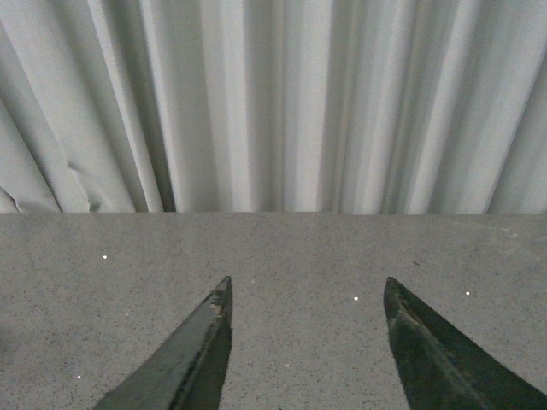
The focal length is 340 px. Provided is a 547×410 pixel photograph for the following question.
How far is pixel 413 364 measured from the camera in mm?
83

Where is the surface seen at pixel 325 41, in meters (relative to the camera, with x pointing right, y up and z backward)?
(0.080, 0.262, -0.528)

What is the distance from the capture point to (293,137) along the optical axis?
2.134ft

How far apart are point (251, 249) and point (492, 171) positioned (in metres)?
0.49

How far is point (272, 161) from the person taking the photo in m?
0.69

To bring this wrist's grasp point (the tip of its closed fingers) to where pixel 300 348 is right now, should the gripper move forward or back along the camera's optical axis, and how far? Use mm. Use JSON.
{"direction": "forward", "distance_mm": 307}

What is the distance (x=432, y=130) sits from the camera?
2.001 ft

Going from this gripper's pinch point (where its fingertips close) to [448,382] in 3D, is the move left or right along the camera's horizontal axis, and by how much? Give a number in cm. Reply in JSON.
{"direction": "right", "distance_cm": 2.8}

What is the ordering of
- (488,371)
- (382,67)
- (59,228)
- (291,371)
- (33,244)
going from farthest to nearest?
(59,228), (33,244), (382,67), (291,371), (488,371)

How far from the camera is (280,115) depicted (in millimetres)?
643

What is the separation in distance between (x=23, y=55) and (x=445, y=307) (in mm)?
710

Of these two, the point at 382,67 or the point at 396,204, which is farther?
the point at 396,204

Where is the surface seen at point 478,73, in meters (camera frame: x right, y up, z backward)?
(0.353, 0.236, -0.583)

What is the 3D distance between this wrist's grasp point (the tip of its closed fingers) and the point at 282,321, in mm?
365

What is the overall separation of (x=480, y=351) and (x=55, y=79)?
0.64 meters

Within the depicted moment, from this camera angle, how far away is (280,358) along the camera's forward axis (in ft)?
1.30

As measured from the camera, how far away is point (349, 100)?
24.42 inches

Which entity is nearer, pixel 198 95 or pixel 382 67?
pixel 382 67

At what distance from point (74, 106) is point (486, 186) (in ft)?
2.52

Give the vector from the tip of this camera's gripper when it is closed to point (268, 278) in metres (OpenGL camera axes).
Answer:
(-0.016, -0.082, -0.417)

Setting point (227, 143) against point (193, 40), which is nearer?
point (193, 40)

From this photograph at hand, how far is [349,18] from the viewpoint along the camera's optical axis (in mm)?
540

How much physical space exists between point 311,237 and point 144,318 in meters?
0.30

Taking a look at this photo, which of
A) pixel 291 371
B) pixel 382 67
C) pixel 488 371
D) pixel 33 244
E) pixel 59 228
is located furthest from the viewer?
pixel 59 228

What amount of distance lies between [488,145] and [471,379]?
68.9 cm

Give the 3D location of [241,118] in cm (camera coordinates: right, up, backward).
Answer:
(-5.7, 16.1, -60.1)

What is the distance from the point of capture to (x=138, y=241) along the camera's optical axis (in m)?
0.60
